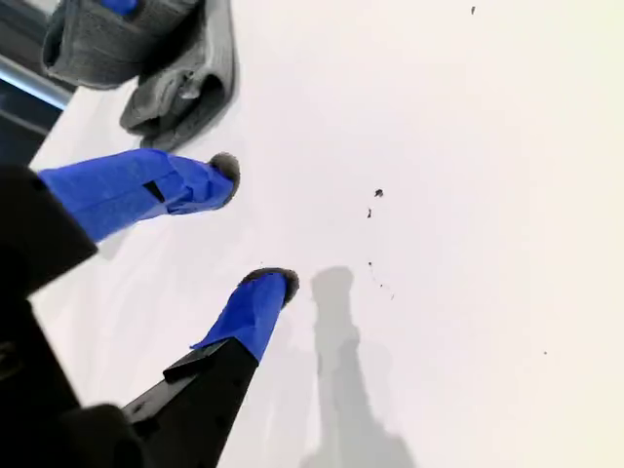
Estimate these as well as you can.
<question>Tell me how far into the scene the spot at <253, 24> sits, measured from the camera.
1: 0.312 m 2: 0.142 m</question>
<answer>1: 0.312 m</answer>
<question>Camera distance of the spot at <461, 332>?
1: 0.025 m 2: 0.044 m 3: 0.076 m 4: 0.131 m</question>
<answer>4: 0.131 m</answer>
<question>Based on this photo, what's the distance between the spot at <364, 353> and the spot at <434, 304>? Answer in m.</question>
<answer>0.031 m</answer>
